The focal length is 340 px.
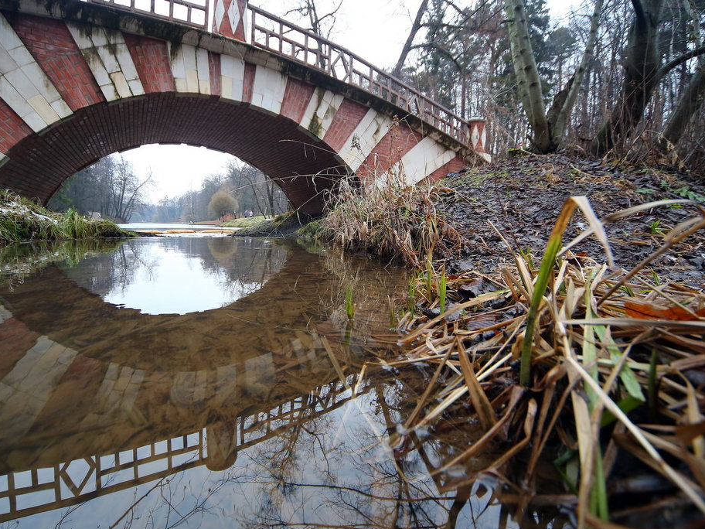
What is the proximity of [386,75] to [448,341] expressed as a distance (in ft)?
23.0

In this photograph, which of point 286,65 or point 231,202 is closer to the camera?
point 286,65

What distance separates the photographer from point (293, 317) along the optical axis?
4.76 feet

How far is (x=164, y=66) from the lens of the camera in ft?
16.6

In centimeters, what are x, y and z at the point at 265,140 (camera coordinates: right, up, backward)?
(-207, 291, -774)

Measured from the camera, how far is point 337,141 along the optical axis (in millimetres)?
7066

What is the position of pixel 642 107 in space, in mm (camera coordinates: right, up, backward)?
(3501, 1924, -4413)

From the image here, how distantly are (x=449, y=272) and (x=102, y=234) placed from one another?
6731 millimetres

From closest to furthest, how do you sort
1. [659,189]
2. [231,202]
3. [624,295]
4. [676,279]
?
[624,295] → [676,279] → [659,189] → [231,202]

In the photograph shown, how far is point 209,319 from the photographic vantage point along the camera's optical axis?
1376 mm

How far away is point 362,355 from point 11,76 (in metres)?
6.07

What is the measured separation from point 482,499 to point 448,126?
29.6ft

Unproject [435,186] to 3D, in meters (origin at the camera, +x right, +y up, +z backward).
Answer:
(1.12, 1.09, -4.82)

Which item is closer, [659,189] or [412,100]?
[659,189]

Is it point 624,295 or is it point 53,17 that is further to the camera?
point 53,17

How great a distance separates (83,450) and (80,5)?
20.5ft

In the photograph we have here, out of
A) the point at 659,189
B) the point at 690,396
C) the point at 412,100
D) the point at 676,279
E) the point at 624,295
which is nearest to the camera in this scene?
the point at 690,396

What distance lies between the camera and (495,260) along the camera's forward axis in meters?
2.27

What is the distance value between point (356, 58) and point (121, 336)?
279 inches

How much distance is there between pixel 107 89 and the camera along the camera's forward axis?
15.4 feet

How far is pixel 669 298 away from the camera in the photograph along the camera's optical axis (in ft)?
2.64

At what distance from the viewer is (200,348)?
107 centimetres

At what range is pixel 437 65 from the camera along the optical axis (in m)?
12.9
